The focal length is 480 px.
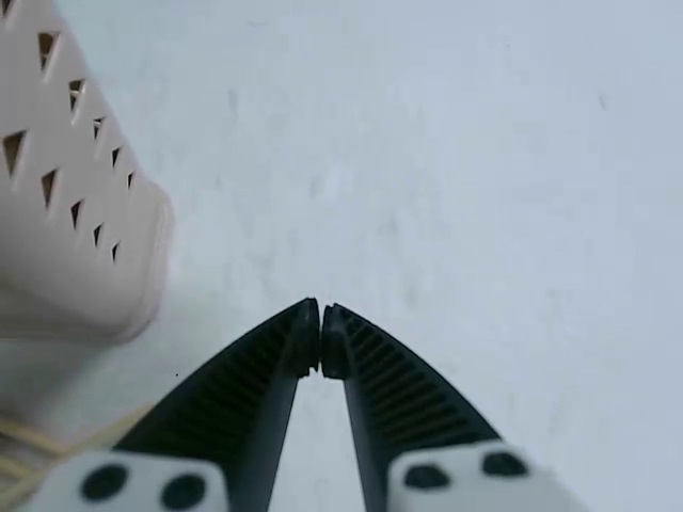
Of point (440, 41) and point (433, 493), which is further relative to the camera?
point (440, 41)

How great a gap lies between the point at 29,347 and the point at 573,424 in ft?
0.768

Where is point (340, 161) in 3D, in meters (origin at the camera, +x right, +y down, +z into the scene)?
(-0.006, -0.049, 0.249)

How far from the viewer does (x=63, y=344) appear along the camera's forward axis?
204mm

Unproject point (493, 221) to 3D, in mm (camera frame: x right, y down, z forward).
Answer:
(72, -18, 243)

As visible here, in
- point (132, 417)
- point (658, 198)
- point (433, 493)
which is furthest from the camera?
point (658, 198)

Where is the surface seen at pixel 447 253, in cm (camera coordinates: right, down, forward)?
(4.7, -0.2, 23.5)

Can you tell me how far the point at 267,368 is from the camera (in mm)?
107

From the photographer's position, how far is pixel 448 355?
21.6 cm

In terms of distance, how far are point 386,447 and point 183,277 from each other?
15.8cm

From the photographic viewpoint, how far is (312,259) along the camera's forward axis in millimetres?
228

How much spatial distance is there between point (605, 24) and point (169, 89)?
267 millimetres

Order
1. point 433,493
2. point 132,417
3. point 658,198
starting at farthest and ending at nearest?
point 658,198
point 132,417
point 433,493

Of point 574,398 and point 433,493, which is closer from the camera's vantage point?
point 433,493

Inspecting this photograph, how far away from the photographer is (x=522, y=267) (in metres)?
0.235

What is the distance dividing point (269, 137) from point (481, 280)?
13.0 centimetres

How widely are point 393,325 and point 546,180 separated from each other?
116 mm

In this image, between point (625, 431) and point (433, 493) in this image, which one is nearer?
point (433, 493)

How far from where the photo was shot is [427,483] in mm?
75

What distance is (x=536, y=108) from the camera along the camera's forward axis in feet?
0.895

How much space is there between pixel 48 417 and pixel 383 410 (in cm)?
16.4

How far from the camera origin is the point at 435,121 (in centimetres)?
26.4

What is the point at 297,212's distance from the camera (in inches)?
9.29
